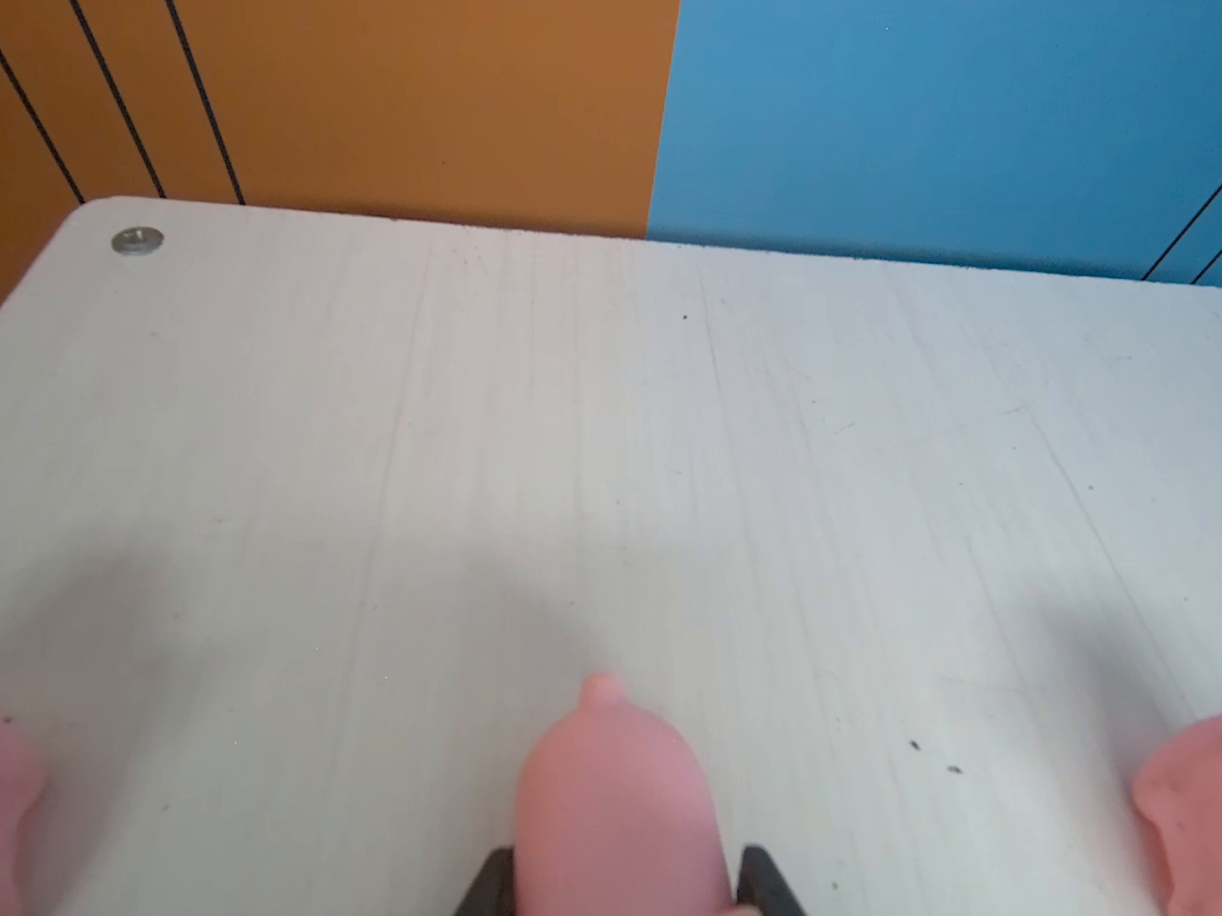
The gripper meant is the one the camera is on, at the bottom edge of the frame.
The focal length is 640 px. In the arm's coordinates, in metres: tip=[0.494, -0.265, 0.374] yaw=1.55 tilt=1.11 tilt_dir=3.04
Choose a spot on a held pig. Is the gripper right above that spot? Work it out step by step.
Held pig: pixel (614, 809)
Spot straight below the gripper: (623, 887)
Offset right in the picture ≈ -0.004 m
Offset up in the picture ≈ 0.006 m
Picture right, in the arm's axes = (cos(yaw), sin(yaw)) = (cos(1.55), sin(1.55)) = (0.021, 1.000)
Picture up, in the arm's axes = (-sin(yaw), cos(yaw)) = (-1.000, 0.021)
Move = offset right × picture right + offset up × picture up = -0.004 × (0.021, 1.000) + 0.006 × (-1.000, 0.021) = (-0.006, -0.004) m
Goal = tip + move = (0.494, -0.265) + (-0.006, -0.004) = (0.488, -0.269) m
Length of the move = √((-0.006)² + (-0.004)²) = 0.007 m
Lined up (within 0.02 m)? 0.007 < 0.02, so yes
